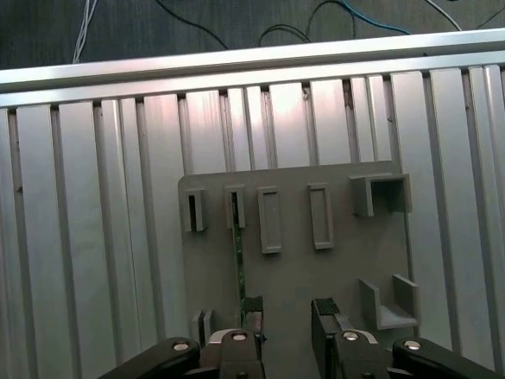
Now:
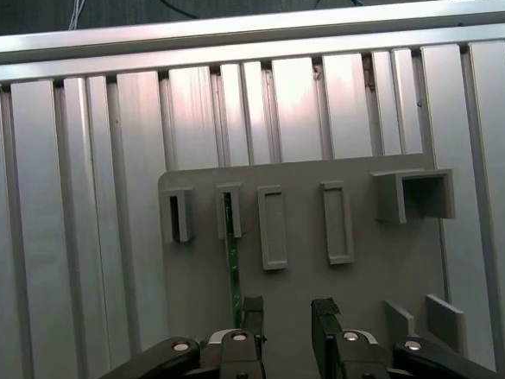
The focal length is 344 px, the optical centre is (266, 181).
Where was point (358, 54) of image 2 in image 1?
[339, 80]
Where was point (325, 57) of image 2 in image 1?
[312, 82]
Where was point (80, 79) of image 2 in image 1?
[114, 101]
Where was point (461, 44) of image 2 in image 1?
[423, 71]
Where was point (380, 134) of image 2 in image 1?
[357, 144]
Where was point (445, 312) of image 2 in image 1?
[406, 286]
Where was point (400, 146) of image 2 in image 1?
[373, 153]
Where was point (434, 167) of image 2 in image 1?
[401, 170]
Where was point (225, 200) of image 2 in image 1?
[232, 198]
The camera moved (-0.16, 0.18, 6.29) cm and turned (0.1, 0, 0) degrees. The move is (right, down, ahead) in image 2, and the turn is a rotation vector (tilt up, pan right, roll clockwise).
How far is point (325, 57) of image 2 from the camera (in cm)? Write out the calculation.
Match in image 1: (312, 82)
Lens distortion: small
Without the rotation = (312, 82) rotated by (-0.1, 0, 0) degrees = (312, 83)
Disparity in y = 83 − 57 = 26 px
Pixels from centre = 83 − 181 = -98 px
Depth = (focal length × move down − pixels from centre × move ahead) / disparity = (344 × 0.18 − (-98) × 6.29) / 26 = (61.92 − (-616.42)) / 26 = 678.34 / 26 = 26.1 cm
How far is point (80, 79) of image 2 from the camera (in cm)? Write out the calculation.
Match in image 1: (114, 101)
Lens distortion: small
Without the rotation = (114, 101) rotated by (-0.1, 0, 0) degrees = (114, 102)
Disparity in x = 114 − 80 = 34 px
Pixels from centre = 114 − 266 = -152 px
Depth = (focal length × move right − pixels from centre × move ahead) / disparity = (344 × (-0.16) − (-152) × 6.29) / 34 = (-55.04 − (-956.08)) / 34 = 901.04 / 34 = 26.5 cm
